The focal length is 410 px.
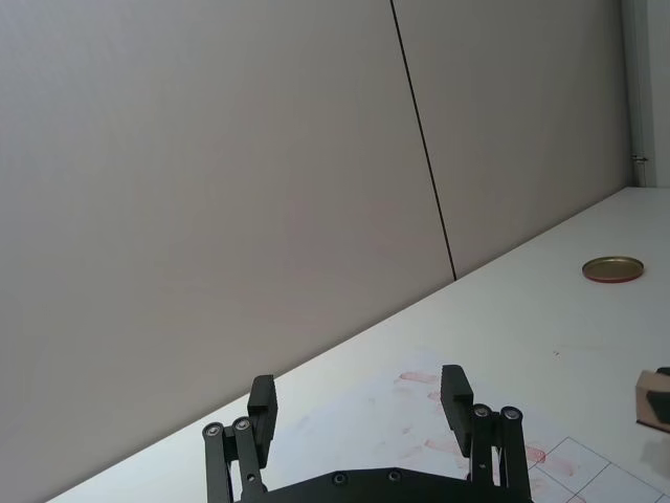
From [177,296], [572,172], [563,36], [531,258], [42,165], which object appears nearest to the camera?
[42,165]

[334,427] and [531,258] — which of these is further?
[531,258]

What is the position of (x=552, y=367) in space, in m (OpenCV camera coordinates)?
(0.205, 0.116, 0.390)

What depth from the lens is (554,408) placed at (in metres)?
0.343

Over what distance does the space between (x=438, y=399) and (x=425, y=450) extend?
0.200 feet

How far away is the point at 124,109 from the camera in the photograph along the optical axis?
390 millimetres

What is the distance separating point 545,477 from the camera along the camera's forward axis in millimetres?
286

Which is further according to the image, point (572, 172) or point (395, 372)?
point (572, 172)

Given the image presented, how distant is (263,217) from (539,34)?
518 millimetres

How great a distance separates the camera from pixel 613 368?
367mm

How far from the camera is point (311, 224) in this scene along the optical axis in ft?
1.635

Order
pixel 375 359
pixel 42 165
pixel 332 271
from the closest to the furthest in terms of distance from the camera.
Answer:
1. pixel 42 165
2. pixel 375 359
3. pixel 332 271

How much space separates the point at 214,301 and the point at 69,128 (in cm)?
21.6

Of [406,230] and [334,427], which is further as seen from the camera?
[406,230]

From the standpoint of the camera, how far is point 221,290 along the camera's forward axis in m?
0.458

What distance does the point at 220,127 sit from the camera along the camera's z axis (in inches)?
17.07

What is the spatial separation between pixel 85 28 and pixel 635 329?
1.952 ft

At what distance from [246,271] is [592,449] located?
1.166 ft

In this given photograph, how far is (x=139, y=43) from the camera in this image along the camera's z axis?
389mm

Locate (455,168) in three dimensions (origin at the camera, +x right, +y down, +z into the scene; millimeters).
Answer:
(171, -110, 591)

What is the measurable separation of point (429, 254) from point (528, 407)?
0.271 meters

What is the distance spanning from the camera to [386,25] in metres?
0.509

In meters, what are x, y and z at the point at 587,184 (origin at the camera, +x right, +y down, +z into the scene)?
(0.451, -0.108, 0.736)
